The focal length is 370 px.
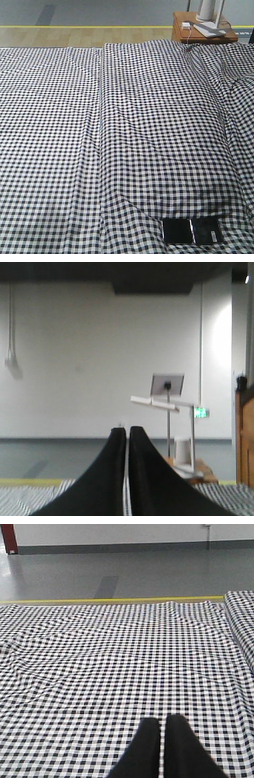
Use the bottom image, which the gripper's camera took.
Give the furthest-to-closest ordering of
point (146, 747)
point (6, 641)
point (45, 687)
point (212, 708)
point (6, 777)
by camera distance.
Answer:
point (6, 641)
point (45, 687)
point (212, 708)
point (6, 777)
point (146, 747)

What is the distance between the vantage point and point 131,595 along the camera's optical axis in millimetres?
3162

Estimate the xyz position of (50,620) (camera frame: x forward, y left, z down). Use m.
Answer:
(1.438, 0.287, -0.117)

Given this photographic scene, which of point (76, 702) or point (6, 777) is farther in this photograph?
point (76, 702)

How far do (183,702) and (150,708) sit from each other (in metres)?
0.084

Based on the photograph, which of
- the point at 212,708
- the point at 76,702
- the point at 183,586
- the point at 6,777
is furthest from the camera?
the point at 183,586

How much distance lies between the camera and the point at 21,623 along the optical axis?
4.662ft

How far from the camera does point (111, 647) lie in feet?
3.908

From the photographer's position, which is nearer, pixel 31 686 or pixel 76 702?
pixel 76 702

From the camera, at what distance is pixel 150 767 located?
8.6 cm

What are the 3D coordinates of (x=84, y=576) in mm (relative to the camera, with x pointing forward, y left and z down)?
(3724, 413, -743)

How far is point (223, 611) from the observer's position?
54.80 inches

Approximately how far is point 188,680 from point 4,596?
269.4 centimetres

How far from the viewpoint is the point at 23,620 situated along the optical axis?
1.453m

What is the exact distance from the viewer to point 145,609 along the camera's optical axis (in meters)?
1.485

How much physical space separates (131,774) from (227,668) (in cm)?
97.8

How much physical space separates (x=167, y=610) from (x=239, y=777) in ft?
2.894

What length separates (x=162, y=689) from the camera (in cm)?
95.5

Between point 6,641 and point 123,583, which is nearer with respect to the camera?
point 6,641

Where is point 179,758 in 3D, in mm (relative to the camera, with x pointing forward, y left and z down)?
(88, -13, 26)

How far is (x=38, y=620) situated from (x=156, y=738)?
4.566 feet

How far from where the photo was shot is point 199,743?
0.095 meters

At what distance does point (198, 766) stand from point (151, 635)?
1173 mm
